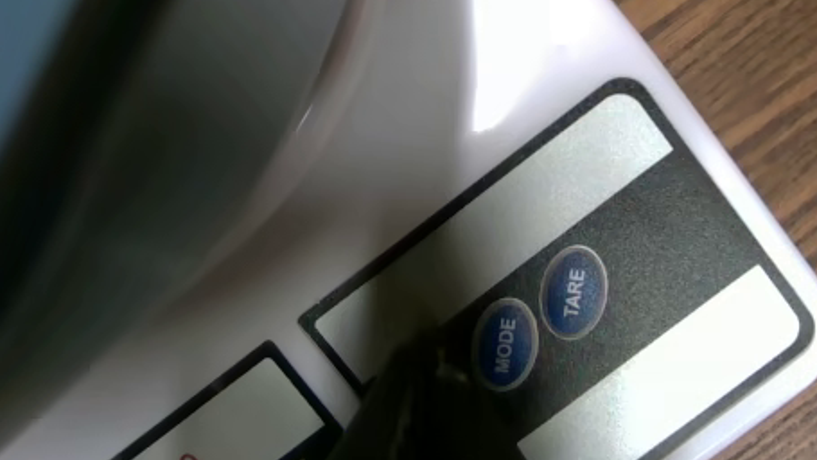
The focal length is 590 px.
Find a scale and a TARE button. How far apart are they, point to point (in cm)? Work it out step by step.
Scale: at (453, 78), depth ~ 9.6 cm
TARE button: at (573, 291), depth ~ 9.7 cm
Difference across the image ~ 4.1 cm
Depth difference = 9.7 - 9.6 = 0.1 cm
Distance = sqrt(difference across the image**2 + depth difference**2) = sqrt(4.1**2 + 0.1**2) = 4.1 cm
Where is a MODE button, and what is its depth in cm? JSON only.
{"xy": [505, 344], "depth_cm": 9.7}
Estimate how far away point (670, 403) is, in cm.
9.8
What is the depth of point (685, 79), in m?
0.12
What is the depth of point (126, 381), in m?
0.10
